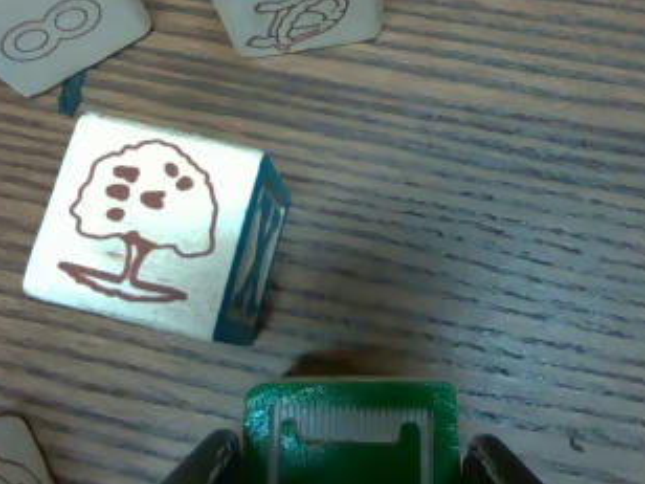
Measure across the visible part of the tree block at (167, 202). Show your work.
Actual size ≈ 2.9 cm
Edge pixels: (138, 322), (185, 133)
Size in the image = sqrt((185 - 138)^2 + (322 - 133)^2) = 195 px
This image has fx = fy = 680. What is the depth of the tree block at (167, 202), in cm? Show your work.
Distance = focal length * actual size / size in the image = 680 * 2.9 / 195 = 10.1 cm
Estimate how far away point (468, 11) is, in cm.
13.9
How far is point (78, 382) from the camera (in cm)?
12.6
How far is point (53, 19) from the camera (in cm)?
12.1
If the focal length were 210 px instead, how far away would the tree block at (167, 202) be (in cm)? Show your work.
Distance = focal length * actual size / size in the image = 210 * 2.9 / 195 = 3.1 cm
